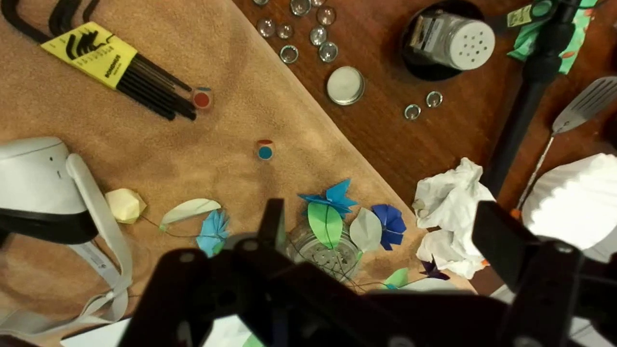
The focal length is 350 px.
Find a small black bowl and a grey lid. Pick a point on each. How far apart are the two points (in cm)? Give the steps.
Small black bowl: at (418, 67), depth ≈ 38.3 cm
Grey lid: at (345, 86), depth ≈ 41.2 cm
Difference in the image plane ≈ 7.8 cm
Depth difference = 41.2 - 38.3 = 2.9 cm
Straight-line distance = sqrt(difference in the image plane^2 + depth difference^2) = sqrt(7.8^2 + 2.9^2) = 8.3 cm
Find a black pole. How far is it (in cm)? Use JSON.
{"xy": [518, 111], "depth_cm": 42.5}
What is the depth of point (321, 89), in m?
0.415
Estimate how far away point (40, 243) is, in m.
0.451
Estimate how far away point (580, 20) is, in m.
0.401
